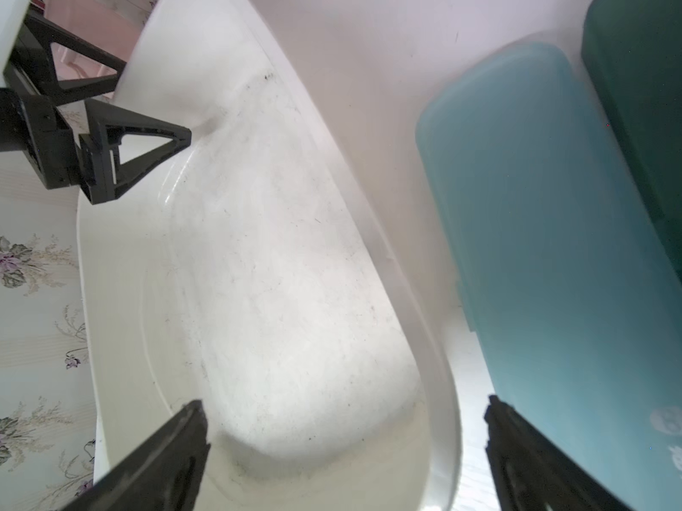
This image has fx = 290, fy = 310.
Question: Which one is closer up, pixel <575, 60> or pixel <203, 125>?
Answer: Pixel <575, 60>.

Question: What's the distance from my viewpoint to pixel <236, 449>, in meters?
Answer: ~0.247 m.

Question: Does pixel <628, 467> lie farther from the camera than pixel <318, 204>? Answer yes or no.
Answer: No.

